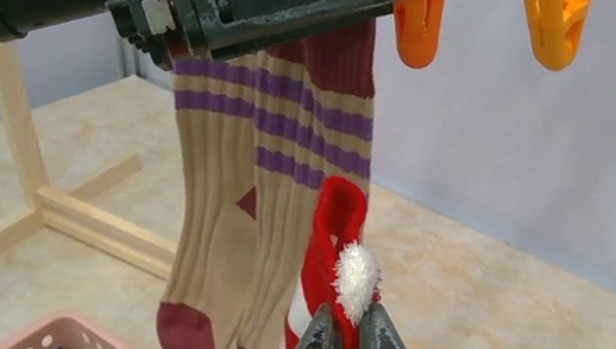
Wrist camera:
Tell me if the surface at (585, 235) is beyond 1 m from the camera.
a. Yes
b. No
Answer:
b.
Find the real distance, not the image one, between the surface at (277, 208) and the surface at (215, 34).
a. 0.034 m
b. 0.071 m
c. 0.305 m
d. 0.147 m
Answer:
d.
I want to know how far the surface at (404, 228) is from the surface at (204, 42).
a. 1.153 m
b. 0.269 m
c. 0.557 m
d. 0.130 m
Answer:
c.
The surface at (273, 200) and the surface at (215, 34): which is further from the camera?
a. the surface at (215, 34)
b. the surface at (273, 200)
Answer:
b.
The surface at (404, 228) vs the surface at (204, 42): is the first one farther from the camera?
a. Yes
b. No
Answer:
a.
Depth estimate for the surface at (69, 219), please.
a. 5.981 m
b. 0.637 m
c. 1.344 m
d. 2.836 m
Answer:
b.
